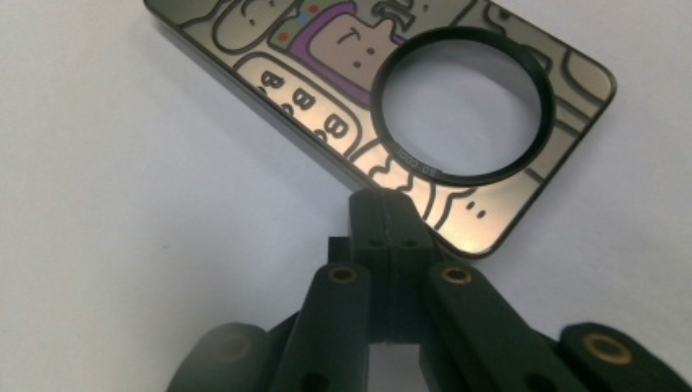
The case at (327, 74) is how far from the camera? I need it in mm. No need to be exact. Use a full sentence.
The depth of the case at (327, 74) is 106 mm.

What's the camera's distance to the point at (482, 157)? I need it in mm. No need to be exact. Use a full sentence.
The camera sees the point at (482, 157) at a depth of 119 mm.

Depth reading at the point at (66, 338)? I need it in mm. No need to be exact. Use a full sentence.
Judging by eye, the point at (66, 338) is 116 mm from the camera.

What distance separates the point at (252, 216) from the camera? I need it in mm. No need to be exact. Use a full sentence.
Relative to the camera, the point at (252, 216) sits at a depth of 121 mm.

